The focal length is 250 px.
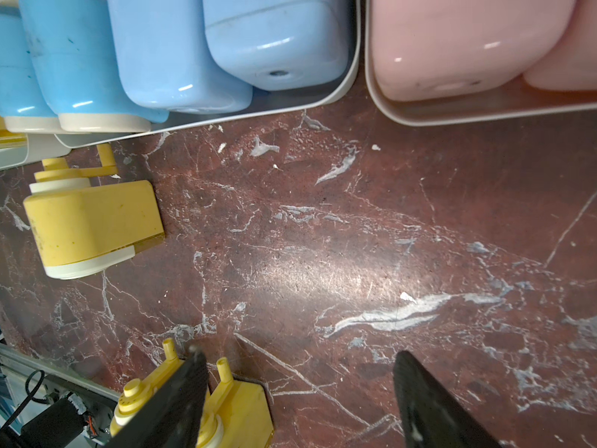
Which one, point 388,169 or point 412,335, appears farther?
point 412,335

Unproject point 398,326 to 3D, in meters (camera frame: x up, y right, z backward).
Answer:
(-0.071, 0.075, -0.190)

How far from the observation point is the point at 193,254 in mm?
252

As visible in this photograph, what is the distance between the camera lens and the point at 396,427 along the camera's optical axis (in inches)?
8.36

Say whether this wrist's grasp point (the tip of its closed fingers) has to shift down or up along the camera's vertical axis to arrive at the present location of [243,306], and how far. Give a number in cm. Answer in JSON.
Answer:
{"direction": "down", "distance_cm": 2.5}

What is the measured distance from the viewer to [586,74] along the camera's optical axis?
8.3 centimetres

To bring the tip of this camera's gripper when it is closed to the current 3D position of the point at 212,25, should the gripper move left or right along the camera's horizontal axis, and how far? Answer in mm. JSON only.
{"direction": "left", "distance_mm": 35}

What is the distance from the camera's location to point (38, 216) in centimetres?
18.3

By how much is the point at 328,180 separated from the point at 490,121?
99 millimetres

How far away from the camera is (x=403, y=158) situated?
16.0cm

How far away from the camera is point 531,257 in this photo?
5.83 inches

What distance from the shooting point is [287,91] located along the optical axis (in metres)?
0.142

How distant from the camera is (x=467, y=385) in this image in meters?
0.181

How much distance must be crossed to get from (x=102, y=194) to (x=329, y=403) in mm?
261

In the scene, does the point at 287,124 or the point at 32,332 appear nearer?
the point at 287,124

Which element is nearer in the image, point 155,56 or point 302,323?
point 155,56

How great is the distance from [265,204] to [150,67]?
11.3cm

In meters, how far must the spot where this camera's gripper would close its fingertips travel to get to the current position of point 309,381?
0.166

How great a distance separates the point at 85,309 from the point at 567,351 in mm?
514

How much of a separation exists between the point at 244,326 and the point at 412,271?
165mm

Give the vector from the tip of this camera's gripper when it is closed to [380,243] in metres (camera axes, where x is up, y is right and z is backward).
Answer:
(0.037, 0.057, -0.084)

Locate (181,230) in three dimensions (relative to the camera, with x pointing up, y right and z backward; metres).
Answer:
(-0.006, -0.117, -0.250)

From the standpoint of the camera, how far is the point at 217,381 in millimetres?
287

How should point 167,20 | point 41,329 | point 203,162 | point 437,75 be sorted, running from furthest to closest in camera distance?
point 41,329, point 203,162, point 167,20, point 437,75

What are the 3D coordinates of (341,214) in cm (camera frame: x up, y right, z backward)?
(0.6, 3.2, -18.5)

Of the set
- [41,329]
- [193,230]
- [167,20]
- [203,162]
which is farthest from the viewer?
[41,329]

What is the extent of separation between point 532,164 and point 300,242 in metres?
0.150
